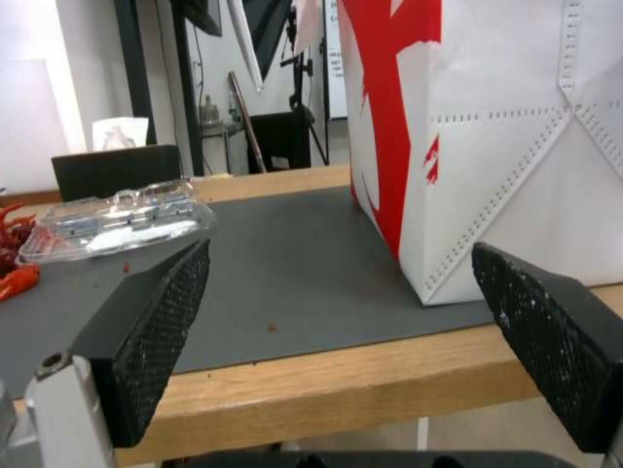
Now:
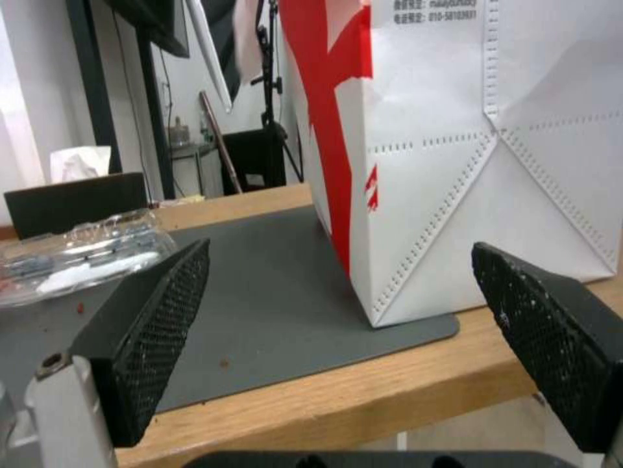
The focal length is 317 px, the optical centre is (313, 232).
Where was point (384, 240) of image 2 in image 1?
[441, 215]
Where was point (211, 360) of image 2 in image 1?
[257, 324]
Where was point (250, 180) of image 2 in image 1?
[275, 162]
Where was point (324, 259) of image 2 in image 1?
[363, 238]
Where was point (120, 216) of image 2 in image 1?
[158, 186]
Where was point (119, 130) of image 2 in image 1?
[155, 104]
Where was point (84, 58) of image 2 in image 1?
[125, 31]
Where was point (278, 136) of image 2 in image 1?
[305, 119]
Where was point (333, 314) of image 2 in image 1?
[380, 290]
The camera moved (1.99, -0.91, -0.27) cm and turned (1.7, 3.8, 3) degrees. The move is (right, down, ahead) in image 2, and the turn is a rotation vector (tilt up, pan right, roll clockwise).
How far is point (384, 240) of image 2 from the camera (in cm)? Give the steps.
Same point in image 1: (441, 215)
Lens distortion: small
With the camera's turn undone = (441, 215) rotated by (-1.7, -3.8, -3) degrees = (416, 219)
Parallax in x = 416 - 384 = 32 px
Pixels from centre = 416 - 313 = 103 px
Depth = (focal length * move right - pixels from centre * move ahead) / parallax = (317 * 1.99 - 103 * (-0.27)) / 32 = (630.83 - (-27.81)) / 32 = 658.64 / 32 = 20.6 cm
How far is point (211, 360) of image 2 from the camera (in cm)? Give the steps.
Same point in image 1: (257, 324)
Lens distortion: small, but non-square pixels can throw off triangulation
Estimated depth: about 21.1 cm
